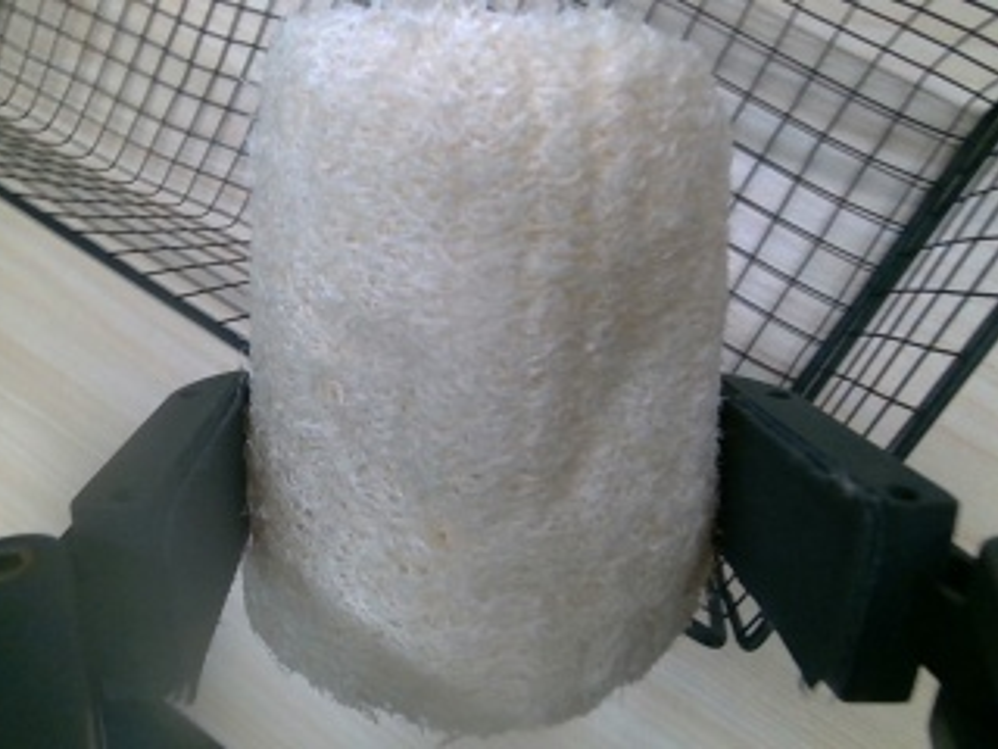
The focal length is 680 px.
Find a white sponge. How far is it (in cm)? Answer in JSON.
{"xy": [491, 151], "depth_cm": 6.4}
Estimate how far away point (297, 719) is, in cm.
28.1
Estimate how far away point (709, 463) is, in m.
0.084
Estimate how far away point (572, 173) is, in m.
0.065
